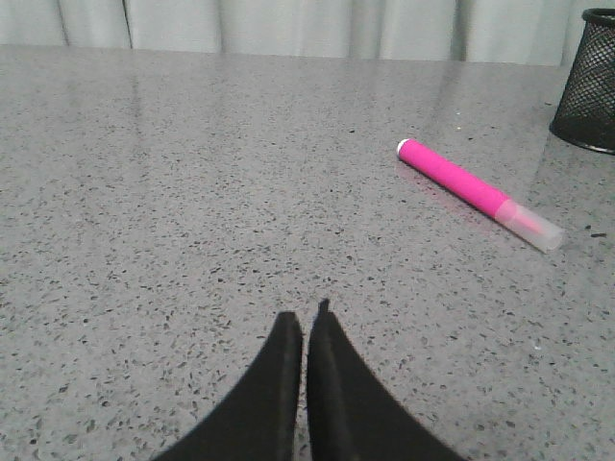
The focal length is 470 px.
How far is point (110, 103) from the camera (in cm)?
41.7
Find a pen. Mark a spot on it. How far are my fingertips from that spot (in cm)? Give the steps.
Where the fingertips would meet: pixel (306, 346), depth ≈ 11.6 cm
Pen: pixel (530, 226), depth ≈ 26.3 cm
Forward = object depth − fingertip depth = 26.3 − 11.6 = 14.7 cm
Right of the fingertips ≈ 12.3 cm
Down from the fingertips ≈ -2.5 cm
Straight-line distance = √(forward² + right² + down²) = √(14.7² + 12.3² + (-2.5)²) = 19.3 cm
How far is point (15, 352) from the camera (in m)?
0.183
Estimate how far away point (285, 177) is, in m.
0.317
